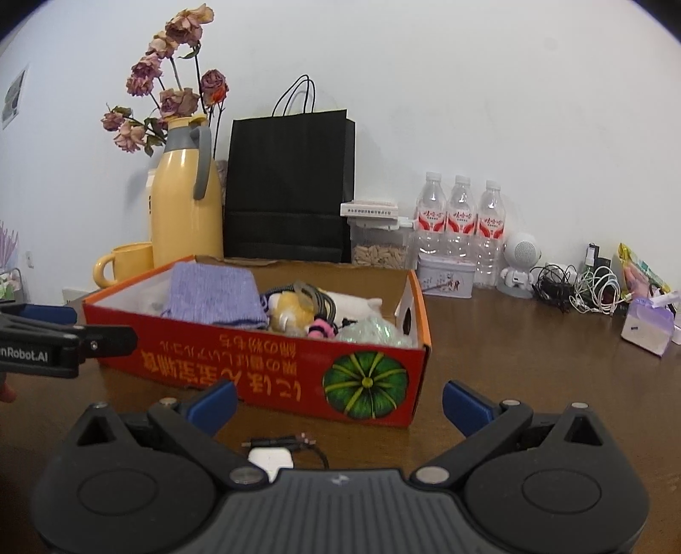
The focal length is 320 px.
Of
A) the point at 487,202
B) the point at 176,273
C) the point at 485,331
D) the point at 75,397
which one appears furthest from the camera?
the point at 487,202

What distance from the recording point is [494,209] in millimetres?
563

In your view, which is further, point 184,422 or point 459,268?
point 459,268

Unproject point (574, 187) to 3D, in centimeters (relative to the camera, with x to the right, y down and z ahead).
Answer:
(53.2, -27.0, 53.5)

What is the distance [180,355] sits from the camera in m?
0.233

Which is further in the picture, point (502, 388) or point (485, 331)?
point (485, 331)

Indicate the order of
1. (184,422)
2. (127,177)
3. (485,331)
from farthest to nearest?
(127,177)
(485,331)
(184,422)

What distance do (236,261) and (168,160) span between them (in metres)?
0.244

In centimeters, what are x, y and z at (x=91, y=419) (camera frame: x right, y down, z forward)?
(-6.9, 3.1, 6.3)

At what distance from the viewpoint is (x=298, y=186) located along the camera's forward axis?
564 mm

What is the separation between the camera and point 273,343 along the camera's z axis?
0.695 ft

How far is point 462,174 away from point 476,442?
0.651m

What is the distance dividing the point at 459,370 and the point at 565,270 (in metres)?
0.441

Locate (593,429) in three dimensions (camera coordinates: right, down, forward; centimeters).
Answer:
(7.1, 3.4, 6.2)

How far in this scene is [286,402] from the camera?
232 millimetres

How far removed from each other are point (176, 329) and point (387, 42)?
0.711m

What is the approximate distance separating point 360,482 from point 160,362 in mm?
249

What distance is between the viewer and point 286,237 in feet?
1.958

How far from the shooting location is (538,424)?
0.247 feet

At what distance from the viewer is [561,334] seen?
1.332 feet

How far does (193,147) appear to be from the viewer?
46.0 cm

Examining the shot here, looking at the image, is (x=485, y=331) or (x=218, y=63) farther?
(x=218, y=63)

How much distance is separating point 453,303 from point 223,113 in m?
0.687
